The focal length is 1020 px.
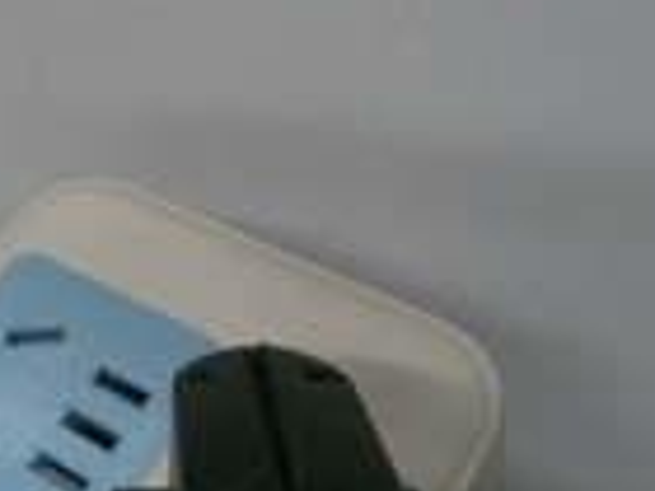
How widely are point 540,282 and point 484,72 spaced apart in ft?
0.13

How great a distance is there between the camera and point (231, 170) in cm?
17.0

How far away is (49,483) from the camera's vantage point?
0.370 feet

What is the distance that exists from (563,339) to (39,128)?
9.6 cm

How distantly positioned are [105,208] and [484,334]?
56 millimetres

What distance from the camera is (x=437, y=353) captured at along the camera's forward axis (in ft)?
0.39

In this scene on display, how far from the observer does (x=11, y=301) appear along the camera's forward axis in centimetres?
12.7

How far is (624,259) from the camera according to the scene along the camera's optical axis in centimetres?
15.3

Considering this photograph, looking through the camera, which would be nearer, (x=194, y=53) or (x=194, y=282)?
(x=194, y=282)

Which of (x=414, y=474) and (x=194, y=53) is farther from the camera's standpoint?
(x=194, y=53)

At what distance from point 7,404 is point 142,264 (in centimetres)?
2.5

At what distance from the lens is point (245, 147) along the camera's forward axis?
172 millimetres

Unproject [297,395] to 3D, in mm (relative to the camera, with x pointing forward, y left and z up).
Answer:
(89, 3, -13)

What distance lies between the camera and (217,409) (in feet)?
0.28

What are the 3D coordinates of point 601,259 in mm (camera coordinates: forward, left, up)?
(154, -38, -2)

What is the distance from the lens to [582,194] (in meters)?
0.16

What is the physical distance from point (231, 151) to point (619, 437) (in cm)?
7.5

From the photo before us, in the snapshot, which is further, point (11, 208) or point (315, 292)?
point (11, 208)

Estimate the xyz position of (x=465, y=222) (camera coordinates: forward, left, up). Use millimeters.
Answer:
(160, -20, 3)

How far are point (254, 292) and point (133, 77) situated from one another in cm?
7.4

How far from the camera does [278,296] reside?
0.12 metres
